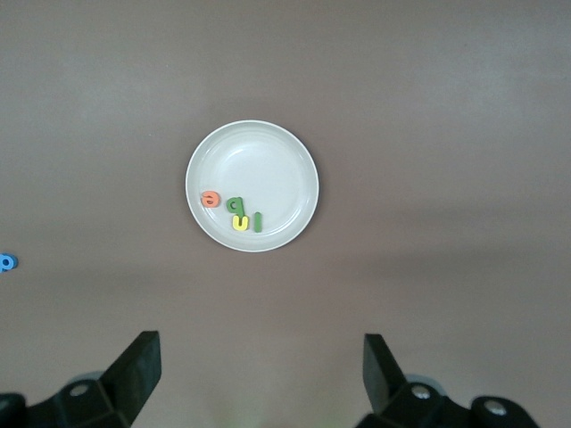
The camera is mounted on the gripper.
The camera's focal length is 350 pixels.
[request] depth from camera for the point at (414, 407)
In m, please.
[reply] 0.097
[request] Where along the depth axis is the point at (521, 325), counting from the camera in m?
[reply] 0.584
[request] Relative to the camera, is the point at (496, 88) nearer than the point at (360, 402)?
[reply] yes
